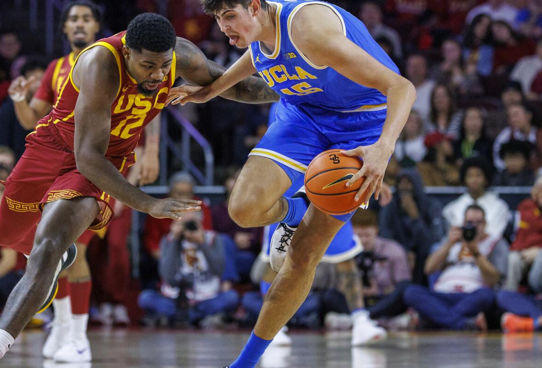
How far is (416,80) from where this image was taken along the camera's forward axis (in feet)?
78.2

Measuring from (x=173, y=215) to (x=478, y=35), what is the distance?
55.3 feet

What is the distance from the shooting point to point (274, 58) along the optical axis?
9.02m

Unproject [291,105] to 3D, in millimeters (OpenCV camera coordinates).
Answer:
(86, -323, 9828)

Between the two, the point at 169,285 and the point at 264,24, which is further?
the point at 169,285

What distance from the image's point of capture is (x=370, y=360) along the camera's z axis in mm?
13424

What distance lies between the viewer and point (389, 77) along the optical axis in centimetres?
818

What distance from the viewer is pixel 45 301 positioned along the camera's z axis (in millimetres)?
9024

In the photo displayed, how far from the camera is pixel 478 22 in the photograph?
81.1 ft

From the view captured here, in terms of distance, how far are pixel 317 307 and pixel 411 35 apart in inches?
260

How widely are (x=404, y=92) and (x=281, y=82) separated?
1350 millimetres

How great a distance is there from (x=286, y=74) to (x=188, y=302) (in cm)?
1158

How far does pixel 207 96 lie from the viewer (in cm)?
1000

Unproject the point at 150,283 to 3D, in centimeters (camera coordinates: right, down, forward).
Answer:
(-113, 94, 2240)

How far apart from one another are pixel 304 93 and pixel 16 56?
57.2ft

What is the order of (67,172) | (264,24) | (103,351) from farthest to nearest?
(103,351) → (67,172) → (264,24)

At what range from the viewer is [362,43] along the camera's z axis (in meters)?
9.09

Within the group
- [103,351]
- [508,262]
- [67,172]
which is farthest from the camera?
[508,262]

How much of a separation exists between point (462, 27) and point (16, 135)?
6774 millimetres

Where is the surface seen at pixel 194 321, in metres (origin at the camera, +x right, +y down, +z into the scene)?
(-0.67, 1.21, 20.93)

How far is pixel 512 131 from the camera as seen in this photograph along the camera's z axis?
2153 cm

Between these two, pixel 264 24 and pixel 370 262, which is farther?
pixel 370 262
